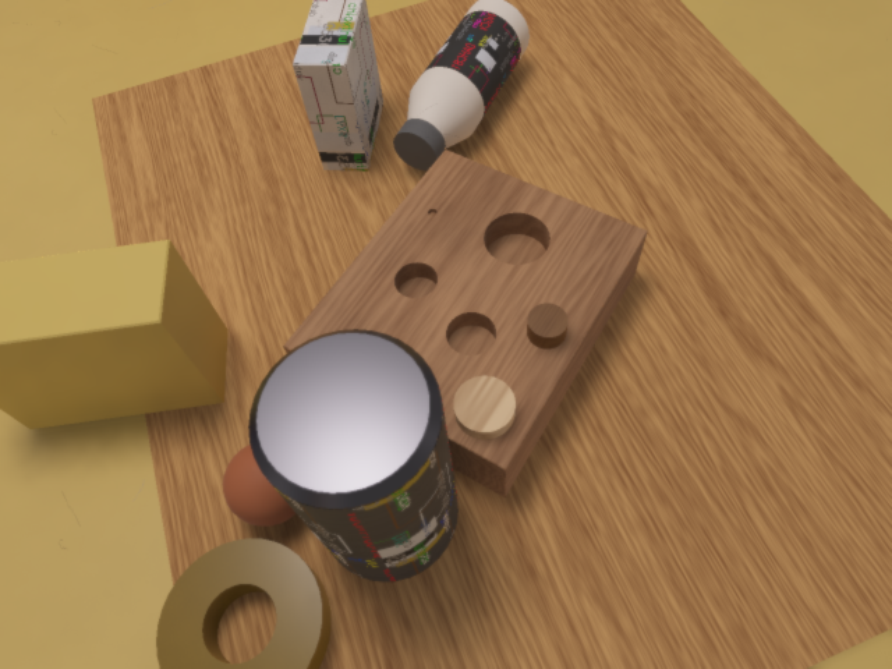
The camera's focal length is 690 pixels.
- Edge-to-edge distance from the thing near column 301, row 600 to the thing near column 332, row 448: 0.4 in
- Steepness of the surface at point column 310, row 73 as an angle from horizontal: 90°
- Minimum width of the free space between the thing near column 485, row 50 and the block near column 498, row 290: 0.4 in
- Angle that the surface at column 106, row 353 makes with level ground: 90°
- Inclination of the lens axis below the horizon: 59°
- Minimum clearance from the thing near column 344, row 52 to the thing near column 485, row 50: 0.8 in
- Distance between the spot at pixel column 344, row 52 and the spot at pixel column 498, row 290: 6.4 in
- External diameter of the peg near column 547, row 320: 0.8 in
